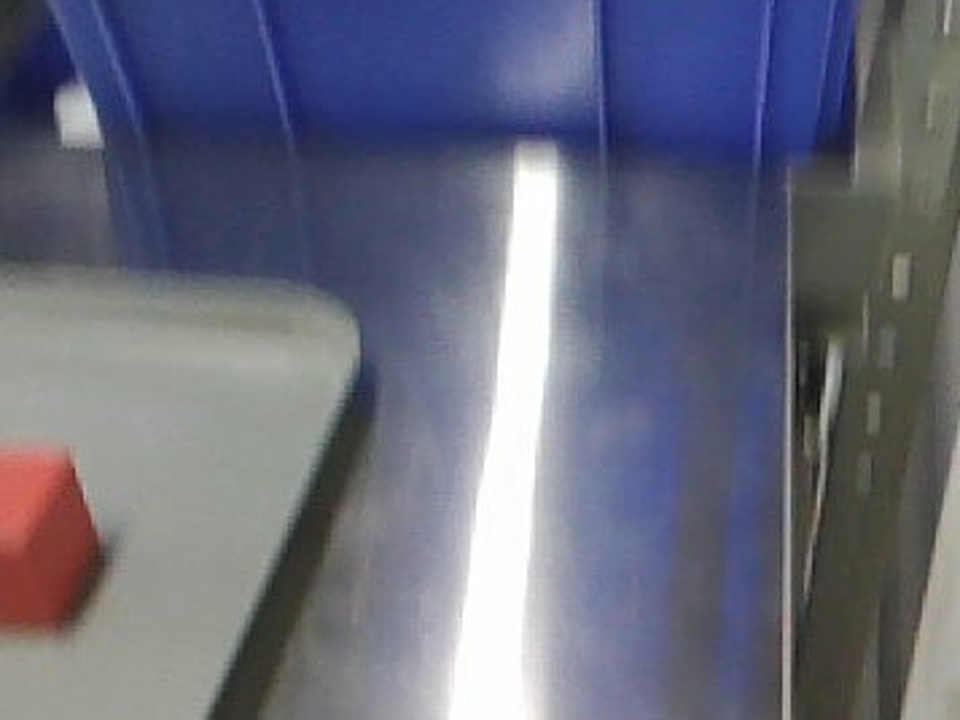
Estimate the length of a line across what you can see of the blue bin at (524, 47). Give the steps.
Actual span ≈ 32.4 cm
Edge pixels: (71, 47), (851, 47)
Span in the image = 851 − 71 = 780 px
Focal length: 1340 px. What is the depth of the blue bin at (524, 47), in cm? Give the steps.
Distance from the camera = focal length × actual span / span in the image = 1340 × 32.4 / 780 = 55.7 cm
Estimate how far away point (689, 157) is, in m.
0.56
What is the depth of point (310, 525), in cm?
39.1
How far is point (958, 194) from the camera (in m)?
0.72
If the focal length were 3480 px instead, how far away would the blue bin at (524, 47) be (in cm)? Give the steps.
Distance from the camera = focal length × actual span / span in the image = 3480 × 32.4 / 780 = 144.6 cm
